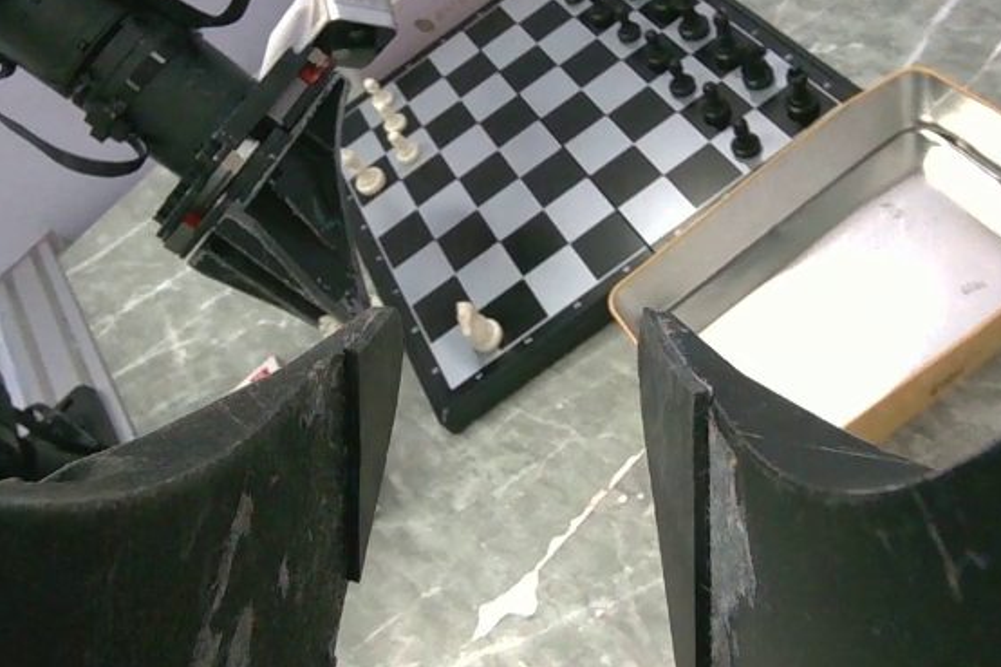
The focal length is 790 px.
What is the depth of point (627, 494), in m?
0.365
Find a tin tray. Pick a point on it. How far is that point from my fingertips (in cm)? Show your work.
Where the fingertips would meet: pixel (516, 332), depth ≈ 14.9 cm
Tin tray: pixel (913, 232), depth ≈ 37.7 cm
Forward = object depth − fingertip depth = 37.7 − 14.9 = 22.8 cm
Right of the fingertips ≈ 18.2 cm
Down from the fingertips ≈ -1.9 cm
Total distance = √(forward² + right² + down²) = √(22.8² + 18.2² + (-1.9)²) = 29.2 cm
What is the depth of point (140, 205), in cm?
65.3
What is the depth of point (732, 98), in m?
0.444
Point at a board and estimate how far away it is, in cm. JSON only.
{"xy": [573, 163], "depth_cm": 46.4}
